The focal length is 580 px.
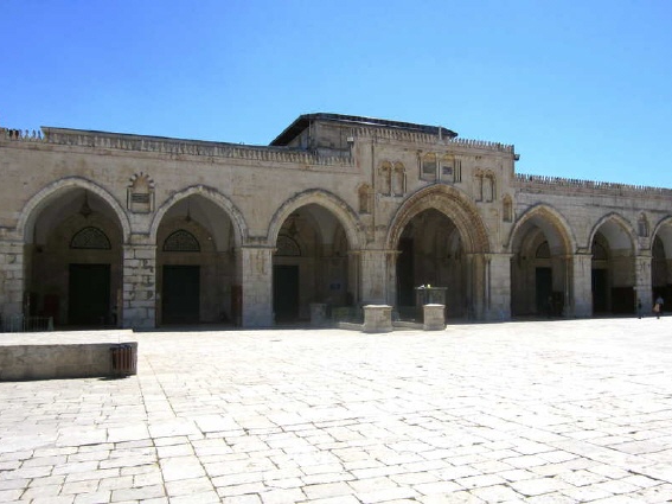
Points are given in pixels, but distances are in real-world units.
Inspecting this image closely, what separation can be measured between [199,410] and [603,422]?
4.60m

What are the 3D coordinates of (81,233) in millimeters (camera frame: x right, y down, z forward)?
(-10445, -779, 24183)

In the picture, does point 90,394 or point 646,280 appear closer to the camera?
point 90,394

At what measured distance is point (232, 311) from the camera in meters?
24.2

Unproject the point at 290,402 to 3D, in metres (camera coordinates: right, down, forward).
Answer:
(-0.57, 1.92, 7.48)

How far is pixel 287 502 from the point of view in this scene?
413 centimetres

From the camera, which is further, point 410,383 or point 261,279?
point 261,279

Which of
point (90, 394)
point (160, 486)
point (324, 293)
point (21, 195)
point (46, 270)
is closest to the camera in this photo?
point (160, 486)

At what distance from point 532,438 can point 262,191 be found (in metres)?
17.9

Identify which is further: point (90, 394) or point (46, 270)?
point (46, 270)

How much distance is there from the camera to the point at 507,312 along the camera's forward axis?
2635 centimetres

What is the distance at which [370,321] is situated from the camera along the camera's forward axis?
1926 cm

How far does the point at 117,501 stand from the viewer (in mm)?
4183

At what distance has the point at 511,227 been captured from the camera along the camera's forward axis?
2672 cm

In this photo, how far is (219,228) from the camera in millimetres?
25316

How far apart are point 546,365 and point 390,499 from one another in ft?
24.2

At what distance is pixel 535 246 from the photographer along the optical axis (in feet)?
104

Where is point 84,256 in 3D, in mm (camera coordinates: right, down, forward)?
(-10272, 193, 24117)

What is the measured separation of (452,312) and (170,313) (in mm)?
13880

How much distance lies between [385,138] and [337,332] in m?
9.33

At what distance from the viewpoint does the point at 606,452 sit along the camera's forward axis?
5176mm

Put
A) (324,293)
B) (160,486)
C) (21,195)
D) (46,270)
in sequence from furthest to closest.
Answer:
(324,293), (46,270), (21,195), (160,486)

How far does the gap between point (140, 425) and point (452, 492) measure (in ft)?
12.0
